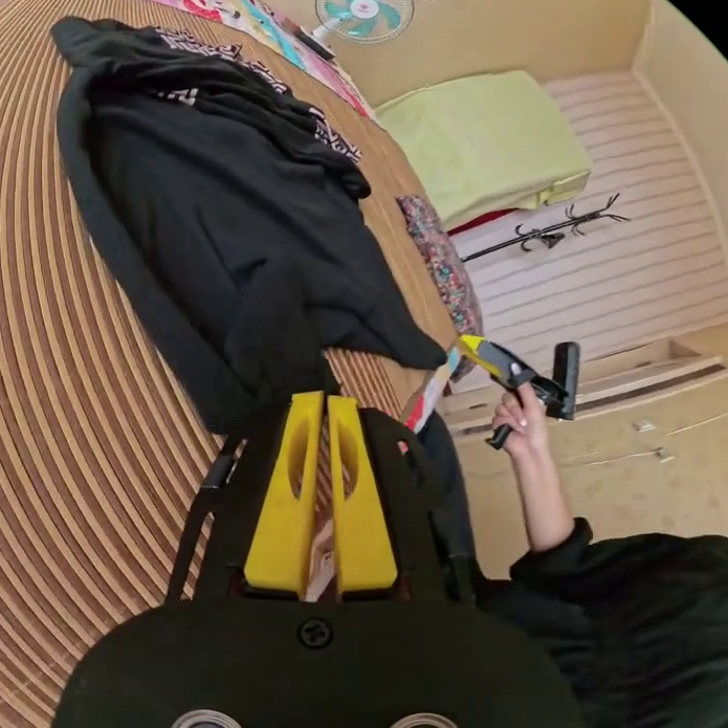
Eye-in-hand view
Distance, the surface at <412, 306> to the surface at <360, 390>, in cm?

32 centimetres

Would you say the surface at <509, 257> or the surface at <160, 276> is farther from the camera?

The surface at <509, 257>

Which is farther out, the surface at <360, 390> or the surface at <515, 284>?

The surface at <515, 284>

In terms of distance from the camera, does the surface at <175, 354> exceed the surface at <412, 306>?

No

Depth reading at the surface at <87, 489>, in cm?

9 centimetres

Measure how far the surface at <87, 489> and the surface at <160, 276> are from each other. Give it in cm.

14 centimetres

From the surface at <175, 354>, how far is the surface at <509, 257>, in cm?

262 centimetres

